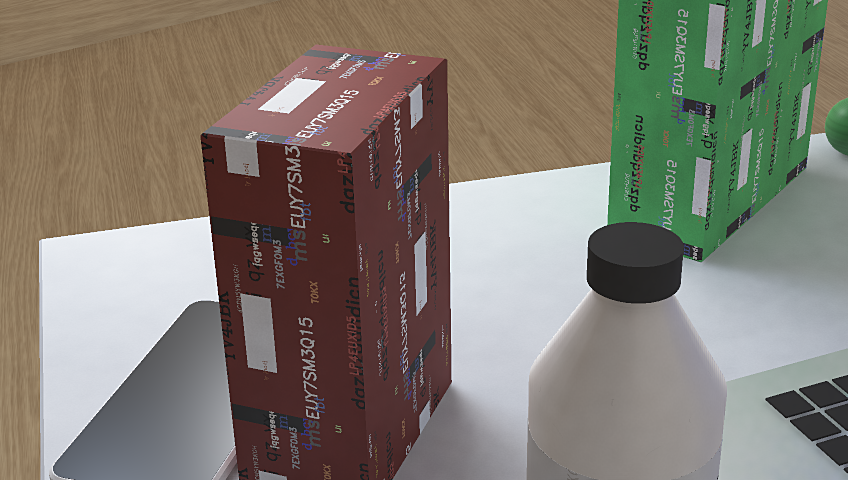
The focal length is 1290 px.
the bottle near x=627, y=373 z distance from camera: 41 cm.
the box near x=333, y=262 z distance from camera: 50 cm.
the spot at x=193, y=402 z distance from camera: 62 cm.
the spot at x=568, y=479 z distance from camera: 42 cm.
the spot at x=550, y=473 z distance from camera: 43 cm.
the spot at x=367, y=45 z distance from camera: 316 cm.
distance from camera to the spot at x=191, y=379: 64 cm.
